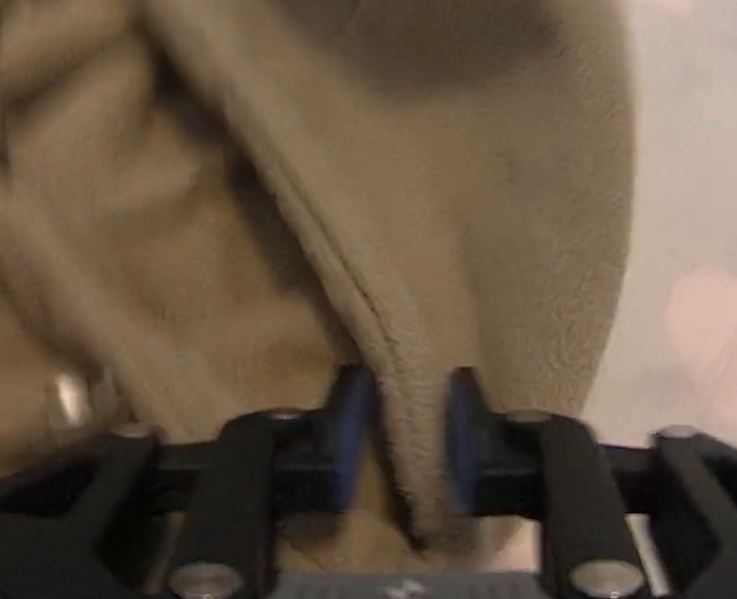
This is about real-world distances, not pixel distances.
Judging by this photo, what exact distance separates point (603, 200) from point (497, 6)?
5.2 centimetres

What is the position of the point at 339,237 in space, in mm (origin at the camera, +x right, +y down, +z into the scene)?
(-6, -13, 142)

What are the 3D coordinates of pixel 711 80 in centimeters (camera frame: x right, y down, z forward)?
(19.7, -12.2, 34.5)

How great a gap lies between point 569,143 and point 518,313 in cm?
4.0

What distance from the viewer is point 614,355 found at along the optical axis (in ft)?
0.750

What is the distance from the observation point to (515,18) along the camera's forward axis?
0.148 m

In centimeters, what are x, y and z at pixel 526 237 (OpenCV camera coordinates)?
(3.4, -1.3, 14.7)

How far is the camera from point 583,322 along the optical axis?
14.2 cm

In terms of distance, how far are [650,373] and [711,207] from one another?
10.5 centimetres

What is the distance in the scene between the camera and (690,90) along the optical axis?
33.2 centimetres

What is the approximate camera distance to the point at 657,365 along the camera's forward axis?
23.0cm

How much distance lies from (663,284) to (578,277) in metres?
0.129

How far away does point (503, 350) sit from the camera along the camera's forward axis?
0.472 ft

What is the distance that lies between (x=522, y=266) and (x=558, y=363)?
0.074 feet

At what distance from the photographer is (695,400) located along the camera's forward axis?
0.743ft

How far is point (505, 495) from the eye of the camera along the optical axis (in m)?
0.093

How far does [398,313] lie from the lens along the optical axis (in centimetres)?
13.7
